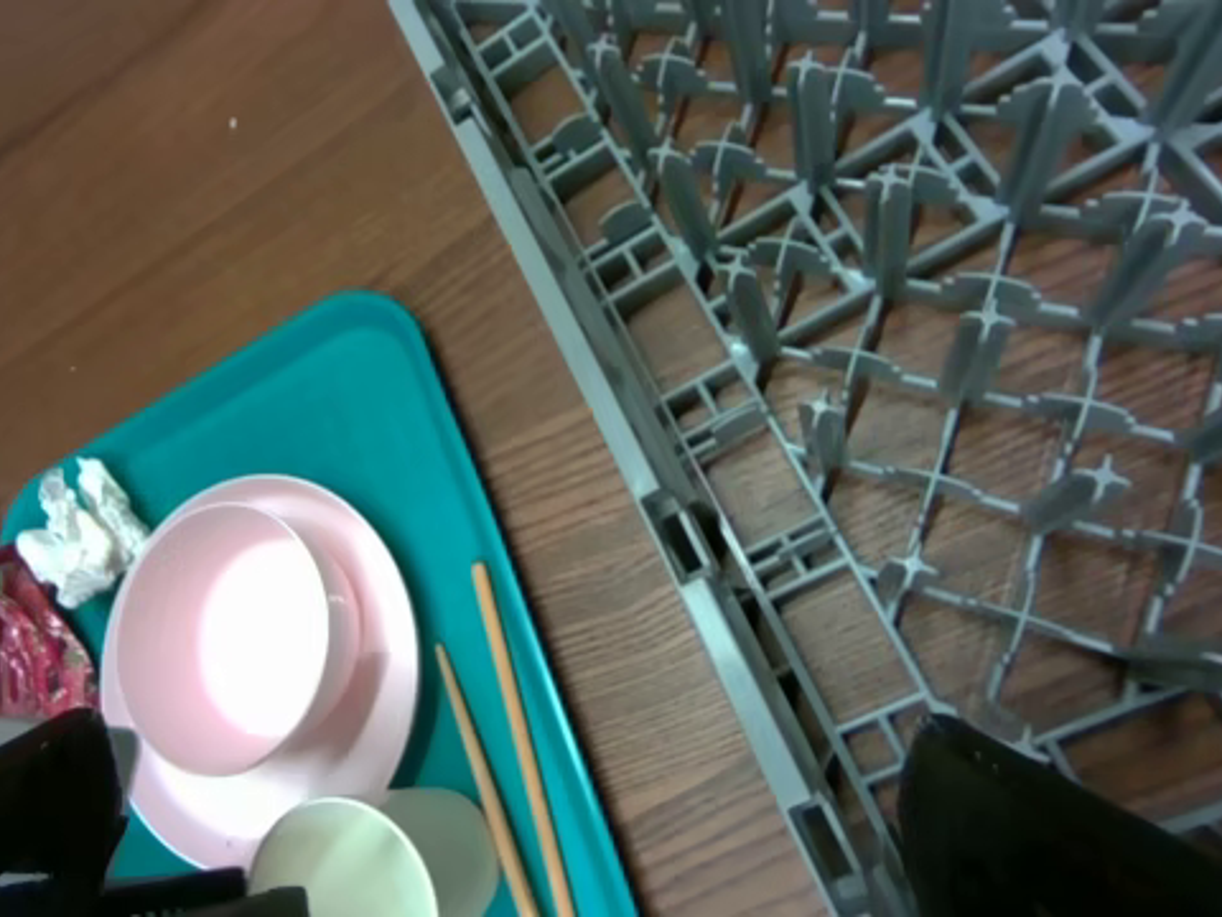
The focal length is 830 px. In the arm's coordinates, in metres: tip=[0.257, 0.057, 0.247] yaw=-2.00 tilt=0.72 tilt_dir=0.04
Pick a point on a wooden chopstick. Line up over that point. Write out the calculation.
Wooden chopstick: pixel (479, 571)
Where the gripper would land: (706, 679)
Offset right in the picture ≈ -0.112 m
Offset up in the picture ≈ 0.039 m
Picture right, in the arm's axes = (cos(yaw), sin(yaw)) = (cos(-2.00), sin(-2.00)) = (-0.416, -0.909)
Picture up, in the arm's axes = (-sin(yaw), cos(yaw)) = (0.909, -0.416)
Move = offset right * picture right + offset up * picture up = -0.112 * (-0.416, -0.909) + 0.039 * (0.909, -0.416) = (0.082, 0.086) m
Goal = tip + move = (0.257, 0.057) + (0.082, 0.086) = (0.339, 0.143) m
Length of the move = sqrt(0.082^2 + 0.086^2) = 0.119 m
Already lined up (within 0.02 m)? 0.119 >= 0.02, so no
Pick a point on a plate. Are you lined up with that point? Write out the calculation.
Plate: pixel (210, 816)
Where the gripper would land: (706, 679)
Offset right in the picture ≈ -0.252 m
Offset up in the picture ≈ -0.077 m
Picture right, in the arm's axes = (cos(yaw), sin(yaw)) = (cos(-2.00), sin(-2.00)) = (-0.416, -0.909)
Picture up, in the arm's axes = (-sin(yaw), cos(yaw)) = (0.909, -0.416)
Move = offset right * picture right + offset up * picture up = -0.252 * (-0.416, -0.909) + (-0.077) * (0.909, -0.416) = (0.035, 0.261) m
Goal = tip + move = (0.257, 0.057) + (0.035, 0.261) = (0.292, 0.318) m
Length of the move = sqrt(0.035^2 + 0.261^2) = 0.263 m
Lined up (within 0.02 m)? 0.263 >= 0.02, so no
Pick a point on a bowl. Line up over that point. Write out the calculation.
Bowl: pixel (238, 650)
Where the gripper would land: (706, 679)
Offset right in the picture ≈ -0.244 m
Offset up in the picture ≈ 0.002 m
Picture right, in the arm's axes = (cos(yaw), sin(yaw)) = (cos(-2.00), sin(-2.00)) = (-0.416, -0.909)
Picture up, in the arm's axes = (-sin(yaw), cos(yaw)) = (0.909, -0.416)
Move = offset right * picture right + offset up * picture up = -0.244 * (-0.416, -0.909) + 0.002 * (0.909, -0.416) = (0.103, 0.221) m
Goal = tip + move = (0.257, 0.057) + (0.103, 0.221) = (0.360, 0.278) m
Length of the move = sqrt(0.103^2 + 0.221^2) = 0.244 m
Already lined up (within 0.02 m)? 0.244 >= 0.02, so no
